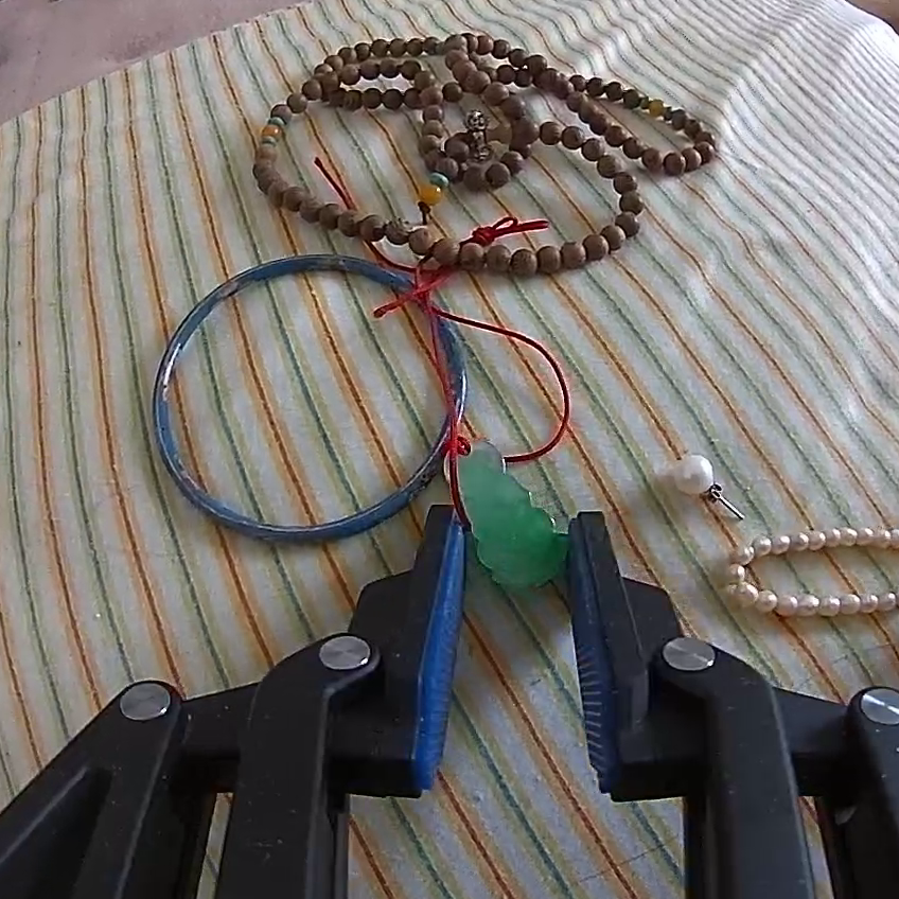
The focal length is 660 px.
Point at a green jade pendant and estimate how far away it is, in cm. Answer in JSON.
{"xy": [517, 539], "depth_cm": 12.0}
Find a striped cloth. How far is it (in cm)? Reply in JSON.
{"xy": [870, 310], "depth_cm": 16.7}
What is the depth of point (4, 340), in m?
0.136
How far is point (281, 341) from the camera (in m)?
0.143
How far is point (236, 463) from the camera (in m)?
0.126
